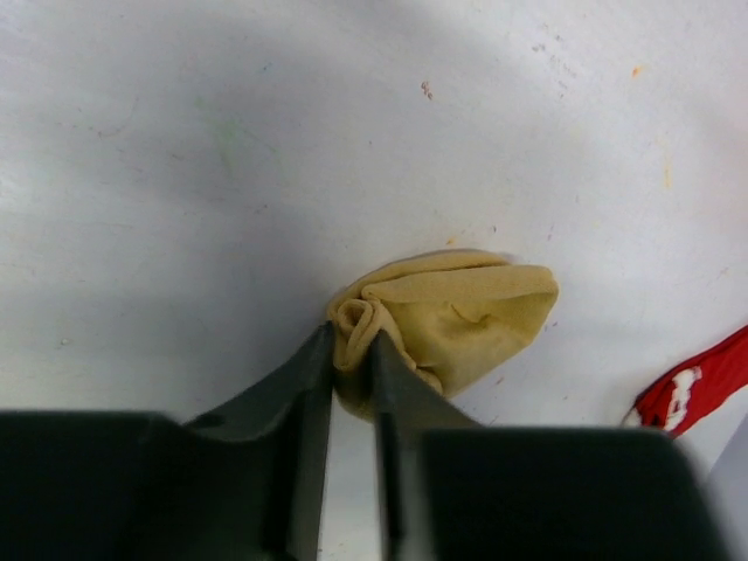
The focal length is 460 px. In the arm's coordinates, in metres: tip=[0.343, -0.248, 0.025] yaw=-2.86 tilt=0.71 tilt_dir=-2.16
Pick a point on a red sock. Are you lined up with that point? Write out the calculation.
Red sock: at (699, 385)
Where the gripper would land if lowered vertically: (354, 337)
Gap right in the image ~ 0.316 m
Gap up in the image ~ -0.148 m
Image right, in the arm's axes = (cos(yaw), sin(yaw)) = (cos(-2.86), sin(-2.86)) = (-0.961, -0.278)
Image up, in the arm's axes = (-sin(yaw), cos(yaw)) = (0.278, -0.961)
Move = gap right * image right + gap up * image up = 0.316 * (-0.961, -0.278) + (-0.148) * (0.278, -0.961) = (-0.345, 0.054) m
Goal = tip + move = (0.343, -0.248) + (-0.345, 0.054) = (-0.002, -0.194) m
Distance to move = sqrt((-0.345)**2 + 0.054**2) = 0.349 m
Lined up (within 0.02 m)? 0.349 >= 0.02, so no
